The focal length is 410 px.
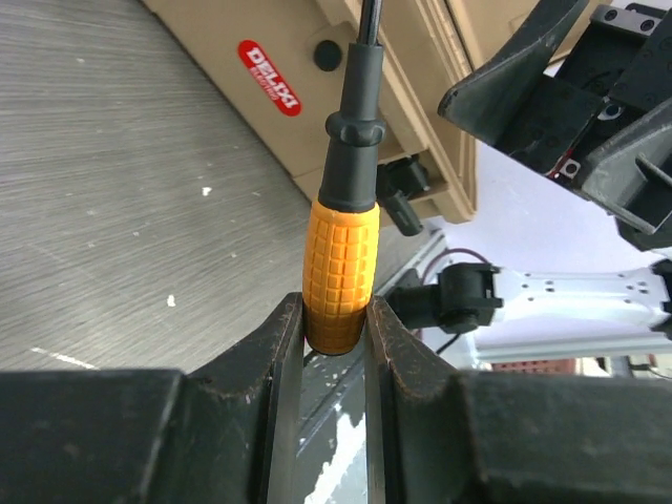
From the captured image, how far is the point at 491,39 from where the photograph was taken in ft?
1.80

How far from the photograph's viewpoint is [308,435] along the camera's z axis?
0.41 meters

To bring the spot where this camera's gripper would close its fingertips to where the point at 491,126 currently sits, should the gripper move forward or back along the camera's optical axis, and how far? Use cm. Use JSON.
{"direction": "forward", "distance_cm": 8.6}

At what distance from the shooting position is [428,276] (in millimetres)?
764

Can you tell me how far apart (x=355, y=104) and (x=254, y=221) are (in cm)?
32.3

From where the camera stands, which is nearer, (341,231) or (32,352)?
(341,231)

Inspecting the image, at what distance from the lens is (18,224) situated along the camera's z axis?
243mm

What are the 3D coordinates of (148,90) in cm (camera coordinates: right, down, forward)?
(-15.5, -13.5, 33.7)

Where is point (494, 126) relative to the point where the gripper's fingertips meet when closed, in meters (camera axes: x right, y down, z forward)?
(0.094, -0.091, 0.087)

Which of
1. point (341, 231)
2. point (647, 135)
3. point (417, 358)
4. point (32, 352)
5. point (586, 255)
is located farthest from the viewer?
point (586, 255)

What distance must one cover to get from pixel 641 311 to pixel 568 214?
1.022ft

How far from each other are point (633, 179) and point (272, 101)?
0.989 ft

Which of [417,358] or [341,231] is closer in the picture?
[417,358]

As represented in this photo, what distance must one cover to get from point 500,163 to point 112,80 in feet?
2.20

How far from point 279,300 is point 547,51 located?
30.5 cm

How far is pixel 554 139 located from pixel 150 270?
0.937ft

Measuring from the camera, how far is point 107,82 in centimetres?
30.8

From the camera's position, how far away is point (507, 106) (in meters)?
0.23

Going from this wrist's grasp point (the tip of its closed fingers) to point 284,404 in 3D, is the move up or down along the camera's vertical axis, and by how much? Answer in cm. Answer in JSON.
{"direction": "down", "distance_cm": 1.8}

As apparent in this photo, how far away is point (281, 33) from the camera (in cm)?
32.8

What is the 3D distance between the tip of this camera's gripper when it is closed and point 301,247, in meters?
0.32

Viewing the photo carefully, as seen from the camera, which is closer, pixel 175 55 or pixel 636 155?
pixel 636 155

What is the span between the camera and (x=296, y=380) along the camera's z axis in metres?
0.13

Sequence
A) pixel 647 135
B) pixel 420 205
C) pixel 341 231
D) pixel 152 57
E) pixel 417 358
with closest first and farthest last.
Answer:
pixel 417 358 → pixel 341 231 → pixel 647 135 → pixel 152 57 → pixel 420 205

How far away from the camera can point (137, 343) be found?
288 millimetres

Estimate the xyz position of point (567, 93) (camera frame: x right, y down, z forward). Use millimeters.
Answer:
(131, -90, 231)

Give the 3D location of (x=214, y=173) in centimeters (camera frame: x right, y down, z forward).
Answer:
(-11.2, -7.4, 37.9)
